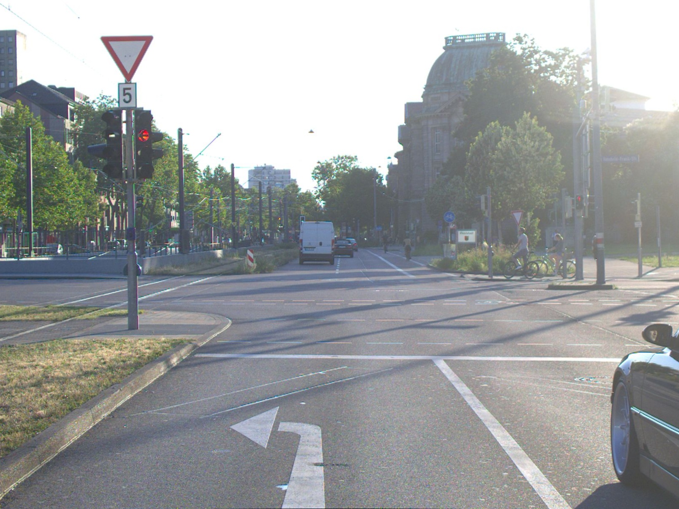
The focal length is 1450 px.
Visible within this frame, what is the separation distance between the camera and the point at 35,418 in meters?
11.0

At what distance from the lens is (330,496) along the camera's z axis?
8472 millimetres

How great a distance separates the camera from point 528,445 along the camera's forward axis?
34.2 ft

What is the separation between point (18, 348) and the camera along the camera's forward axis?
19.6 m

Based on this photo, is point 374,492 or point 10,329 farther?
point 10,329

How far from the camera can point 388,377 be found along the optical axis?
15598mm

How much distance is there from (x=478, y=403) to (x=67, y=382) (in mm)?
3925

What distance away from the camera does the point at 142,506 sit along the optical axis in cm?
809

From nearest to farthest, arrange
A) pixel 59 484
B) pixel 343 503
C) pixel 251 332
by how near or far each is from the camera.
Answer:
pixel 343 503
pixel 59 484
pixel 251 332

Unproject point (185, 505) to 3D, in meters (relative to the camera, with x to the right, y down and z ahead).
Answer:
(-0.86, 1.39, 8.10)

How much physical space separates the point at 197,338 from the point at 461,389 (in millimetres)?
7297

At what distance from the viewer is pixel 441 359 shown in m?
17.8

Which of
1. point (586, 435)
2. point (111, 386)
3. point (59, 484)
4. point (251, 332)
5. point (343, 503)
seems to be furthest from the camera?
point (251, 332)

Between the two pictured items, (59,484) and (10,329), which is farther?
(10,329)

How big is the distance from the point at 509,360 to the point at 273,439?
301 inches

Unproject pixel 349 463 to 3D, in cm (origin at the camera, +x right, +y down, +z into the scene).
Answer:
(6, 136, 956)

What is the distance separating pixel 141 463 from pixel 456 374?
22.9ft

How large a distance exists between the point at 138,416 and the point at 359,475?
330cm

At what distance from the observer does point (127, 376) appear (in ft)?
47.0

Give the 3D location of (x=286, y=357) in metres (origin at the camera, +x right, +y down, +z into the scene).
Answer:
(-0.65, 1.27, 18.01)

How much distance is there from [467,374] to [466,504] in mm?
7888

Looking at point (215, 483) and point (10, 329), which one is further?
point (10, 329)

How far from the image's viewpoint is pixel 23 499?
8213 mm
